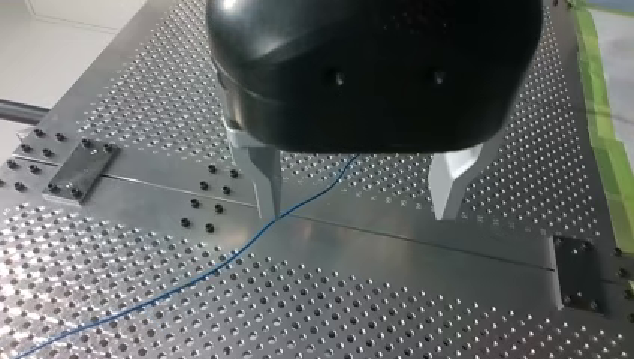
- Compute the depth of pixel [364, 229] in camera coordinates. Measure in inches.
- ~22.1in
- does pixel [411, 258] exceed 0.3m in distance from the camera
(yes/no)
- yes
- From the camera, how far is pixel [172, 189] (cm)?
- ~57.4cm
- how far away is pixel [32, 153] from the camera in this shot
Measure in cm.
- ~59.0cm
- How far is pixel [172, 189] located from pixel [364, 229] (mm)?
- ~246mm
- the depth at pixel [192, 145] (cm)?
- ~62.5cm
